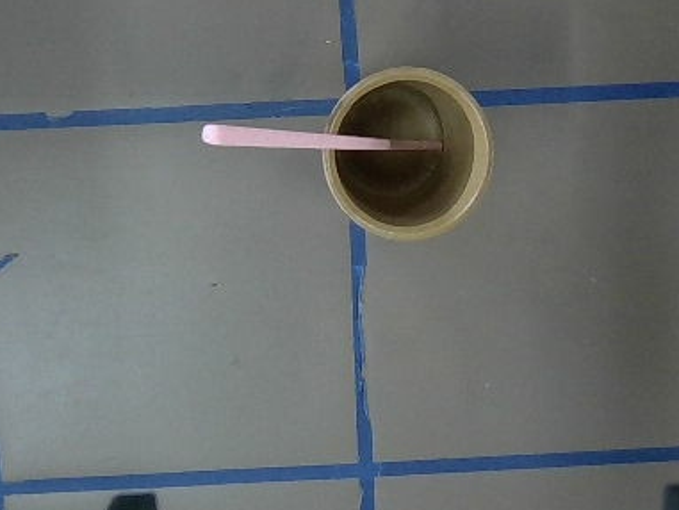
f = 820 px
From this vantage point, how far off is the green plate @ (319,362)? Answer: I can't see the green plate here.
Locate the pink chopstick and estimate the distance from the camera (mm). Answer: (307,138), 365 millimeters
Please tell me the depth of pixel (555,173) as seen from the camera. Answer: It's 519 millimeters away.
